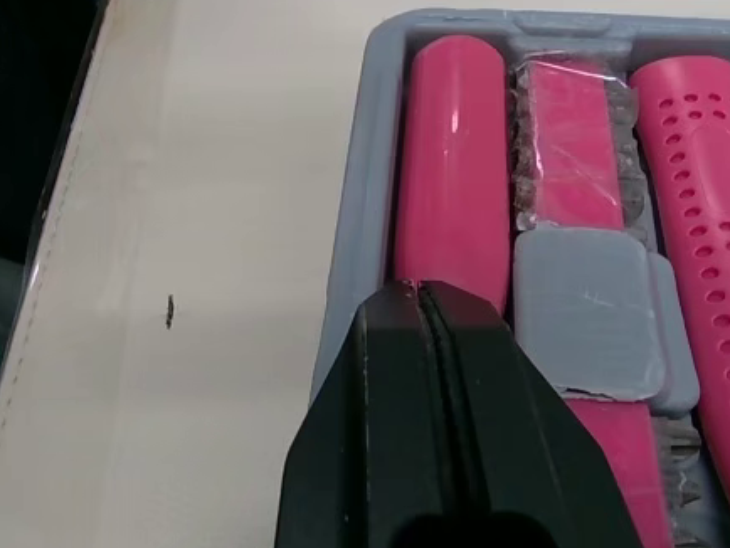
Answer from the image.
- the dimpled pink handle @ (724, 321)-to-surface at (280, 173) depth gap: 4.2 cm.
- which farther the surface at (491, 19) vs the surface at (515, 458): The surface at (491, 19).
- Euclidean distance the dimpled pink handle @ (724, 321) to the surface at (515, 458): 6.5 cm.
- depth at the smooth pink handle @ (449, 170): 11.9 cm.
- range to the surface at (105, 126): 16.2 cm.
- camera depth of the surface at (163, 137): 15.9 cm.
- estimated depth of the surface at (165, 239): 14.3 cm.
- the surface at (163, 137) distance from the surface at (491, 19): 8.1 cm.
